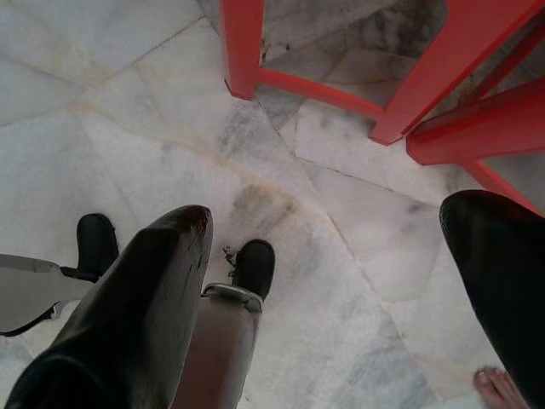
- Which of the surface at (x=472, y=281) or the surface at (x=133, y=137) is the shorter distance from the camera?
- the surface at (x=472, y=281)
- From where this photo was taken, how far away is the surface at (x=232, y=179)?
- about 65.1 cm
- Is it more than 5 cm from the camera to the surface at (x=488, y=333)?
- yep
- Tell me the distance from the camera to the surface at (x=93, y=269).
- about 60.7 cm
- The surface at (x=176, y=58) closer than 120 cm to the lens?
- yep
